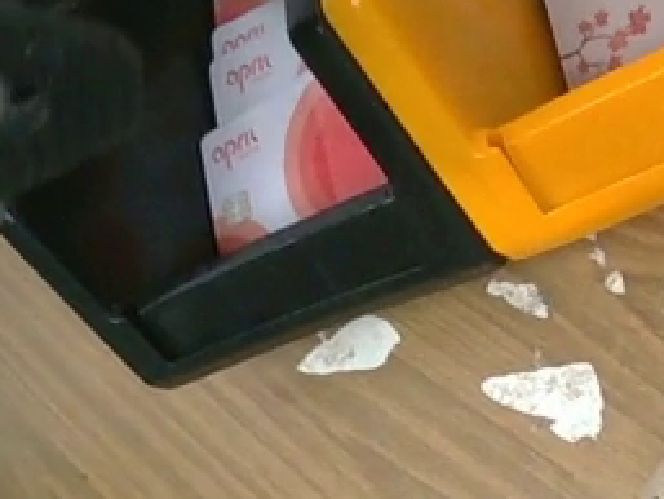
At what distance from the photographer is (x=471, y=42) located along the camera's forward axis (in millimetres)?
214

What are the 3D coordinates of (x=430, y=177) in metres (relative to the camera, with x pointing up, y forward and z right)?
(0.015, 0.209, 0.020)

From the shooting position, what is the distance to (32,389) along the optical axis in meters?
0.388

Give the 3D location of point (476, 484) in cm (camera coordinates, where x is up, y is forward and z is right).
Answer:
(-5.8, 24.5, 3.6)

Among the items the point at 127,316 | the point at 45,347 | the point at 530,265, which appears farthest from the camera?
the point at 45,347

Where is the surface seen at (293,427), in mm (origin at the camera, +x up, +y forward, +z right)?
(-52, 291, -11)

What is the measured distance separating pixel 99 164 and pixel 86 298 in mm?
42

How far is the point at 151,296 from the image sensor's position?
0.907 feet

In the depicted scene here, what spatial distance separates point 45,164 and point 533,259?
0.429ft

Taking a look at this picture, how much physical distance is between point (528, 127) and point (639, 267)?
51 mm

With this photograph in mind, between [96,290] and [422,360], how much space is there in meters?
0.089

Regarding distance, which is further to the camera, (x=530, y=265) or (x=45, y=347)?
(x=45, y=347)

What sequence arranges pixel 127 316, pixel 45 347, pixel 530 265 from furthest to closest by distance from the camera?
pixel 45 347 > pixel 127 316 > pixel 530 265

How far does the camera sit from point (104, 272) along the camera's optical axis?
0.919ft

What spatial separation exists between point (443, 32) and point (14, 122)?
9.2 cm

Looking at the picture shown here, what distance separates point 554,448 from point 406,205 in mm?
68

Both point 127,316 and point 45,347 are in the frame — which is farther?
point 45,347

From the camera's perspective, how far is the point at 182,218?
309mm

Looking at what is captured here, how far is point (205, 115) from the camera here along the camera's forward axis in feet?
1.092

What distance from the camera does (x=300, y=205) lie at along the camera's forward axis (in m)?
0.291

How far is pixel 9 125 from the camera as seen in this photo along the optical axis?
0.495 ft

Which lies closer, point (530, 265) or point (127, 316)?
point (530, 265)

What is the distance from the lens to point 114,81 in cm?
15.5
